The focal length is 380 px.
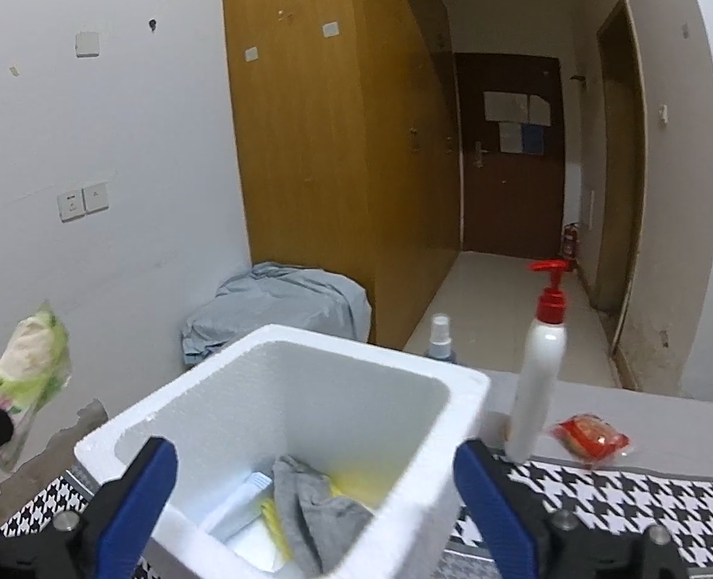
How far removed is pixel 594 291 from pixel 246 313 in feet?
8.186

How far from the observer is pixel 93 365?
0.969 meters

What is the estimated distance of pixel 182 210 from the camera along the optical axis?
1284 mm

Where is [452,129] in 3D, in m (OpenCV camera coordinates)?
(0.880, -1.444, 3.109)

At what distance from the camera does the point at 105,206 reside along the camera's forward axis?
0.975 m

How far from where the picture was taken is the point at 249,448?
260 millimetres

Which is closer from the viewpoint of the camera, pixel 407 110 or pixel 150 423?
pixel 150 423

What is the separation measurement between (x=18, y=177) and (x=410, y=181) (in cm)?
169.8

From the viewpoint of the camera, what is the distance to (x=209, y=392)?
0.224 metres

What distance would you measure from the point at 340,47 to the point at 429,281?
1.670 m

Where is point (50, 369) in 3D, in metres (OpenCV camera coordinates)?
(-0.155, 0.036, 0.143)

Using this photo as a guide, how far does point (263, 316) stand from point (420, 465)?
1180 millimetres

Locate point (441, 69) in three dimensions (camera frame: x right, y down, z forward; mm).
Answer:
(719, -1777, 2622)

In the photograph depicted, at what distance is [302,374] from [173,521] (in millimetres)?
153

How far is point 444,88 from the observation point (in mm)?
2720

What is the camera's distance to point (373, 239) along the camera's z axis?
146.8 cm

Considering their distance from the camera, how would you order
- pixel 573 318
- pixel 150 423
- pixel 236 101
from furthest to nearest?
1. pixel 573 318
2. pixel 236 101
3. pixel 150 423

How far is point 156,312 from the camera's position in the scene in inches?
47.74

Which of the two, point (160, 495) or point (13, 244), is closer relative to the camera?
point (160, 495)

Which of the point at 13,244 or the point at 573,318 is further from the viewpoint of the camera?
the point at 573,318

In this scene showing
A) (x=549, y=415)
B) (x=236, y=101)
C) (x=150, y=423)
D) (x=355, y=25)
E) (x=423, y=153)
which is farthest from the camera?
(x=423, y=153)

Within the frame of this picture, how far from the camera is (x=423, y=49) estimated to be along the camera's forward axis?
2082 millimetres

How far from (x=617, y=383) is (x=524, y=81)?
9.360ft
